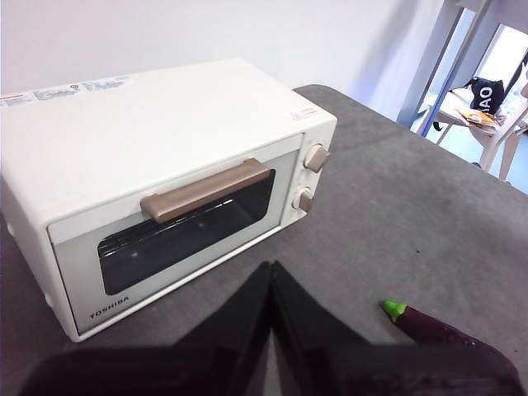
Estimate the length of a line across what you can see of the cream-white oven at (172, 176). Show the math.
Actual size ≈ 26.5 cm
Endpoints: (117, 77), (220, 262)
Apparent size = sqrt((220 - 117)^2 + (262 - 77)^2) = 212 px
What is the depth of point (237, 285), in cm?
51.0
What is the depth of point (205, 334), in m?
0.083
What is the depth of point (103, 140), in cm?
36.4
